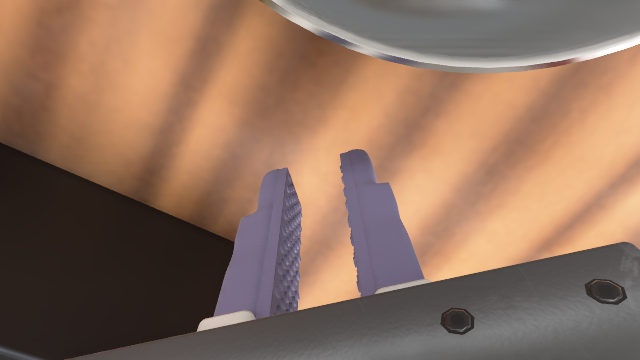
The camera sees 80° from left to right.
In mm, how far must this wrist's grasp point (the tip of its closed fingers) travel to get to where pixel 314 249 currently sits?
68

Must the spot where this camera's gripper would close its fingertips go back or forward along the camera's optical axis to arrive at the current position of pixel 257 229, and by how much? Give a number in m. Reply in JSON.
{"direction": "back", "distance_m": 0.038}

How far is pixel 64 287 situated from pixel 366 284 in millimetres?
115

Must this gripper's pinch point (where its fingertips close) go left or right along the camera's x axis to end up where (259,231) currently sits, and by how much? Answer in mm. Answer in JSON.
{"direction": "left", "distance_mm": 18}

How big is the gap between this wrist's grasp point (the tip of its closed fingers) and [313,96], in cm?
4.1

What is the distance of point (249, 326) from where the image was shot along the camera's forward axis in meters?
0.066

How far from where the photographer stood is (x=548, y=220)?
8.00 inches

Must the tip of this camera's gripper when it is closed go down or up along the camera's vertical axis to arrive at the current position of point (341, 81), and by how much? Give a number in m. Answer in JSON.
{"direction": "up", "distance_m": 0.043}

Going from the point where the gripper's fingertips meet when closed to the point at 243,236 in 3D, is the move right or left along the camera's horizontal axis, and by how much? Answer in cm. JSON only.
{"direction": "left", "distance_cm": 2.3}

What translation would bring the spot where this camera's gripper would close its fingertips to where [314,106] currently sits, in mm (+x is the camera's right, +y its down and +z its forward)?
(-2, -33, 19)

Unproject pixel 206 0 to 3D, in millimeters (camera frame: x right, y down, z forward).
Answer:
(-45, -71, 151)

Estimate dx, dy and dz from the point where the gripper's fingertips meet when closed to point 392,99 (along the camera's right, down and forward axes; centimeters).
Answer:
(3.2, -3.6, 1.8)

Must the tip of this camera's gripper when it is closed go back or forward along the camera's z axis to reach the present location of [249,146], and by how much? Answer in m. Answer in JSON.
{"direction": "forward", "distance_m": 0.028}

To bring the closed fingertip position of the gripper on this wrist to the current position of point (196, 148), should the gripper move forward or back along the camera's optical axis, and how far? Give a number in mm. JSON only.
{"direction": "forward", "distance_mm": 28}

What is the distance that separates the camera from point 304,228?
20.3 cm

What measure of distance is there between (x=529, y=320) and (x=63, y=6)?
18.5 cm

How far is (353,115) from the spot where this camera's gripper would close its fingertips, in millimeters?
40

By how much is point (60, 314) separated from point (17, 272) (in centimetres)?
2.2

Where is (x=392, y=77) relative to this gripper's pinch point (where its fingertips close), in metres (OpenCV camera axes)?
(0.031, -0.045, 0.014)

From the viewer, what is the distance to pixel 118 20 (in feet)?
0.505
